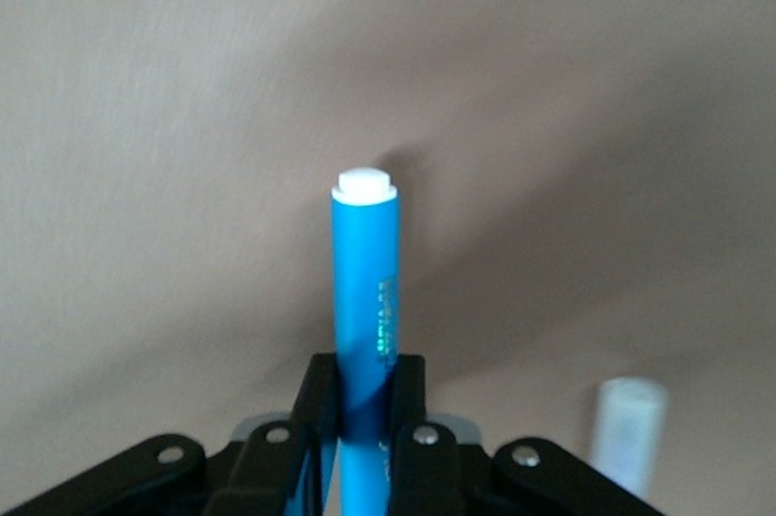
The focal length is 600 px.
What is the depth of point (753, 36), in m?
0.158
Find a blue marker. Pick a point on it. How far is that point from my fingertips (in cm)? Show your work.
Where the fingertips would meet: at (371, 393), depth ≈ 16.4 cm
Blue marker: at (364, 196), depth ≈ 13.5 cm
Ahead = object depth - fingertip depth = 13.5 - 16.4 = -2.9 cm
Right of the fingertips ≈ 0.0 cm
Down from the fingertips ≈ -5.5 cm
Total distance = √(ahead² + right² + down²) = √((-2.9)² + 0.0² + (-5.5)²) = 6.2 cm
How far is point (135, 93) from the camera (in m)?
0.159
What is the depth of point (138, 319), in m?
0.172
